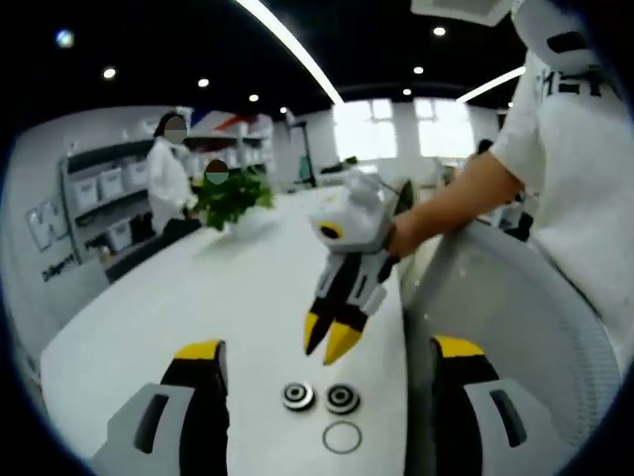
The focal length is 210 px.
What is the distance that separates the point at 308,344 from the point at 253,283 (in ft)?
1.139

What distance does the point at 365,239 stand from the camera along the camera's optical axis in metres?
0.206

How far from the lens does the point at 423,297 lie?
323 millimetres

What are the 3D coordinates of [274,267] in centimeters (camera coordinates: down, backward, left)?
(6.6, -58.7, 13.7)

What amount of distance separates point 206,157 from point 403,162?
13.369 ft

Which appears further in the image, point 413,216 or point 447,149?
point 447,149

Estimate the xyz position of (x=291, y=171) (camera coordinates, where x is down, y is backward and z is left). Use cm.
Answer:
(-175.7, -486.2, 76.1)

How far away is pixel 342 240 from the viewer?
22.2cm

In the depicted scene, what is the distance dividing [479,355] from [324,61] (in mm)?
4147

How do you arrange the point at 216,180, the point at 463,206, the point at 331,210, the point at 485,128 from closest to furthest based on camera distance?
the point at 331,210 → the point at 463,206 → the point at 216,180 → the point at 485,128

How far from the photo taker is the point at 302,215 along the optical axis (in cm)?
107.2

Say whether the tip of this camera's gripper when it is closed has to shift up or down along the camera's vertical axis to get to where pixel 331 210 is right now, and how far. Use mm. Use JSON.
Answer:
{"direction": "up", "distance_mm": 90}

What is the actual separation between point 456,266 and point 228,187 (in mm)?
797

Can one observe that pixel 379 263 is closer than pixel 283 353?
Yes

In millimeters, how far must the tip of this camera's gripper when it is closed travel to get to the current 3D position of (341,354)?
91

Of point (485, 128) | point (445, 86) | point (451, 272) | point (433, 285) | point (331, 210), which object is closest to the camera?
point (331, 210)

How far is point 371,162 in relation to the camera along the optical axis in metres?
4.589

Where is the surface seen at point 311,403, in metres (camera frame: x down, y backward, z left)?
(0.198, -0.208, 0.015)

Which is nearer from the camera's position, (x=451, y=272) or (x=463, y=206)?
(x=463, y=206)

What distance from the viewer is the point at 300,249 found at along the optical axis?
0.676m

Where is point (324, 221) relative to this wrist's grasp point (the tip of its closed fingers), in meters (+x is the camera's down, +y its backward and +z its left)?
(-0.081, -0.094, 0.002)

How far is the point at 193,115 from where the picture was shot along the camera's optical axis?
2452mm

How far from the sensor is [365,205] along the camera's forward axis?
0.670 ft

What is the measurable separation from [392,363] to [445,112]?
5512mm

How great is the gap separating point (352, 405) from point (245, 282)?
0.423 m

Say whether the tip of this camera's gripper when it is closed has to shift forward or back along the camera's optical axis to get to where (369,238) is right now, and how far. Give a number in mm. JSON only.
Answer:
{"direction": "forward", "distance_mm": 87}

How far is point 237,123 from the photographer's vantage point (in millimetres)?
2959
